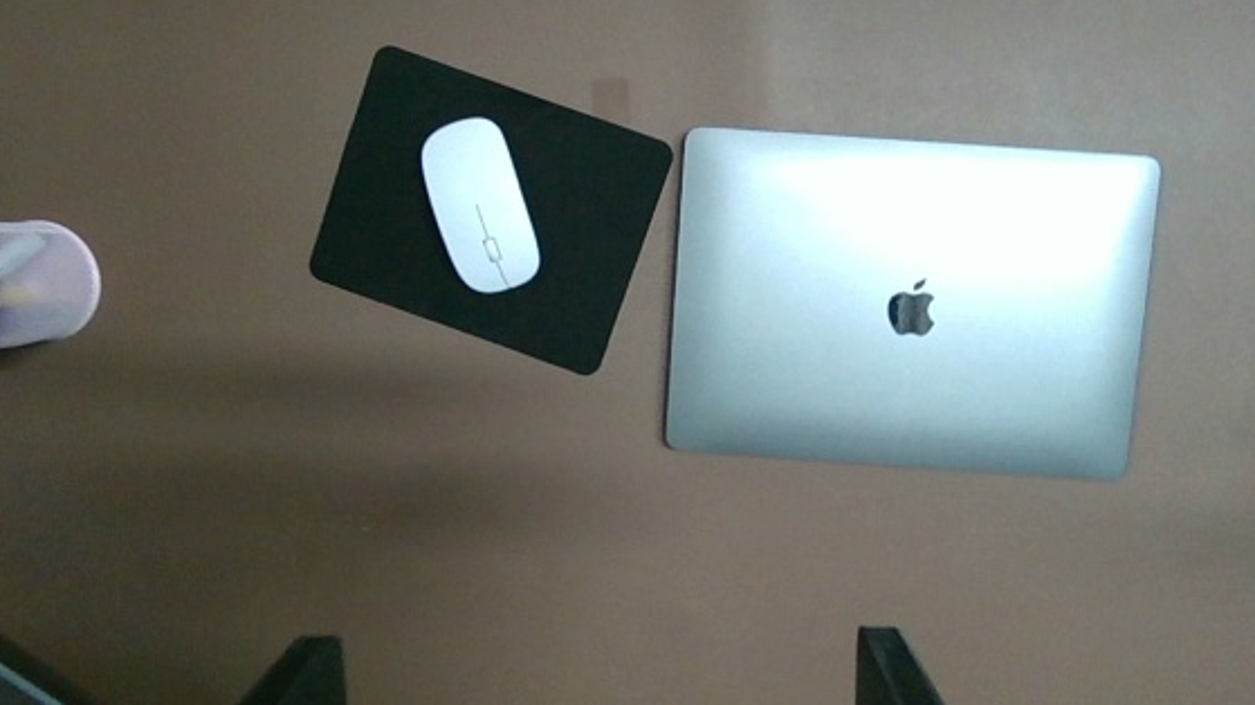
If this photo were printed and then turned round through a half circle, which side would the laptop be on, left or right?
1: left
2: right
1
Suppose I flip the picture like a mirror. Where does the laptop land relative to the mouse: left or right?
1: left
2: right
1
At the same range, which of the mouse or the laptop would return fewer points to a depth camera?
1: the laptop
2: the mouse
2
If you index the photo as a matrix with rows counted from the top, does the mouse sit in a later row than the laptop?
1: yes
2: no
2
